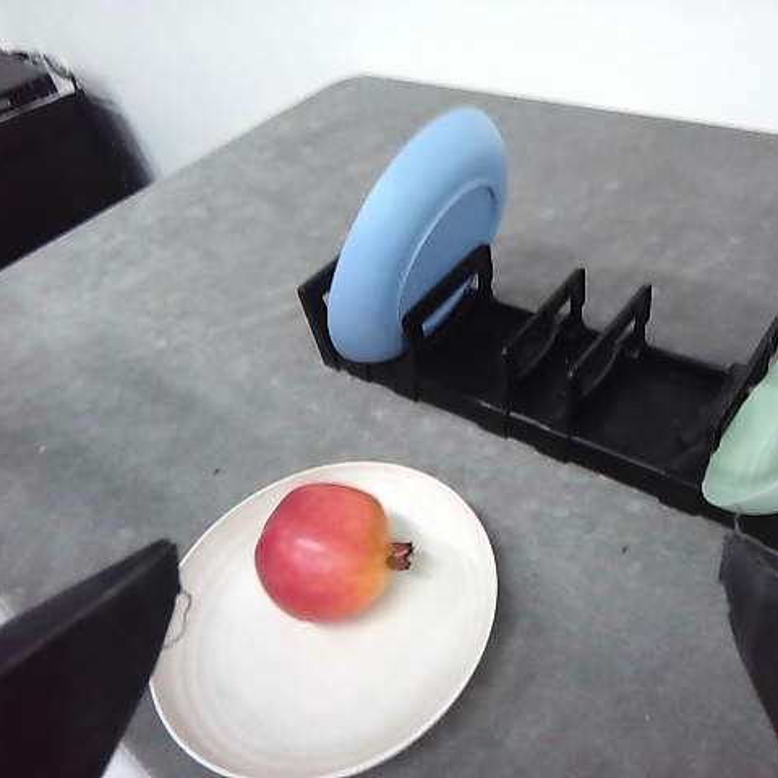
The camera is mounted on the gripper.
the fruit near 326,551 span across: 8 centimetres.
range to the blue plate near 433,206: 47 centimetres.
